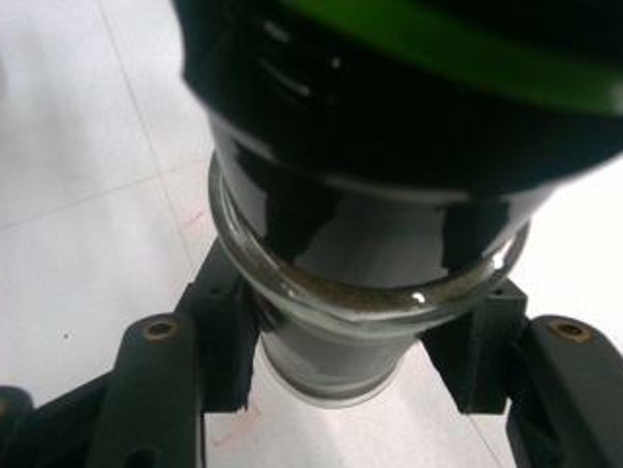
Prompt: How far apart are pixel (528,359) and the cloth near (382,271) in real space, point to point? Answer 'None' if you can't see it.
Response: None

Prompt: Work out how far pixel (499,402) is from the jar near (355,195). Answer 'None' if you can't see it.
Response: About 2.2 inches.

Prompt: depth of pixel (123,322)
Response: It's roughly 8.3 inches from the lens.

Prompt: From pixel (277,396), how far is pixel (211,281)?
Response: 5.2 inches or so.

